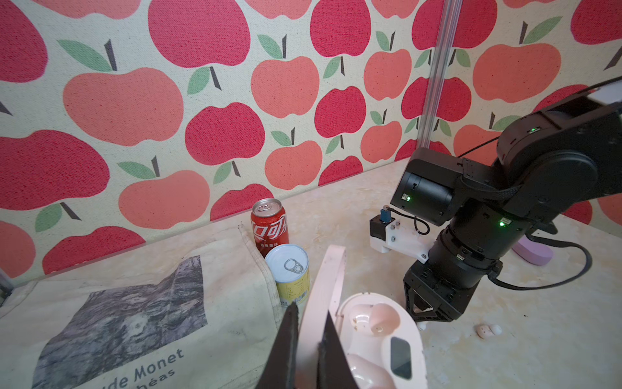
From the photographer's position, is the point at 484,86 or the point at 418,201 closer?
the point at 418,201

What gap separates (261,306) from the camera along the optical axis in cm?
30.2

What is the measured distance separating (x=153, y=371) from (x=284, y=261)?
7.66 inches

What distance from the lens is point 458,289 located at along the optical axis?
0.242 metres

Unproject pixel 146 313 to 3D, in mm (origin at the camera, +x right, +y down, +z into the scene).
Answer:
(-200, 144, 272)

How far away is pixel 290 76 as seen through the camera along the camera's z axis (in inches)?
21.83

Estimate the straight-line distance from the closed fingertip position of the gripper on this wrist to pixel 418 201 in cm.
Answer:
16.8

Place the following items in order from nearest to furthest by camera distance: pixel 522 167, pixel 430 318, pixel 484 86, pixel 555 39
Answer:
1. pixel 522 167
2. pixel 430 318
3. pixel 555 39
4. pixel 484 86

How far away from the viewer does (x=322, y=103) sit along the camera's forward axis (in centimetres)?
62.2

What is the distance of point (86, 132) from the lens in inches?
16.29

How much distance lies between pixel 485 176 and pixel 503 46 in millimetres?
639

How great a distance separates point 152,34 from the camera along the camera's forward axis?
40.8cm

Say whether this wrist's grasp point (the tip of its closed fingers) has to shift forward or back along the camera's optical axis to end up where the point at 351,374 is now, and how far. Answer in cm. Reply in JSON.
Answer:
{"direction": "back", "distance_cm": 3.5}

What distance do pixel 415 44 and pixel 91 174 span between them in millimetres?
910

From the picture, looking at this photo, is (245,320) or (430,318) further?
(245,320)

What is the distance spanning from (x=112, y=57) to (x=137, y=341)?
44.2cm

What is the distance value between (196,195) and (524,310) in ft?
2.212

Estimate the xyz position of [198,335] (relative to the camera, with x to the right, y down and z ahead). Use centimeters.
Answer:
(-13.0, 16.2, 26.0)

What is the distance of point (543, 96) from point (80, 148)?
3.419 feet

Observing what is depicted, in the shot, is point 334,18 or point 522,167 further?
point 334,18

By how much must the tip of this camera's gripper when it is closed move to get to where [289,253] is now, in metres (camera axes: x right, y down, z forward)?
(-0.030, 0.051, 0.276)

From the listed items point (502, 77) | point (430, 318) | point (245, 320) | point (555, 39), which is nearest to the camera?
point (430, 318)

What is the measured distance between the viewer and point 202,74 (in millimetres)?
466

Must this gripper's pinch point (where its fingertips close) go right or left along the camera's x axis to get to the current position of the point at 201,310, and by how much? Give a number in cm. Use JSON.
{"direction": "left", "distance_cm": 13.5}

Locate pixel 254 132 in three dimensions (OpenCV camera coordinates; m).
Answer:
(-0.135, -0.140, 0.563)

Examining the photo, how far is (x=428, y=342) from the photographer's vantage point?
30.7cm

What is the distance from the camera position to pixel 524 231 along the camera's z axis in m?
0.189
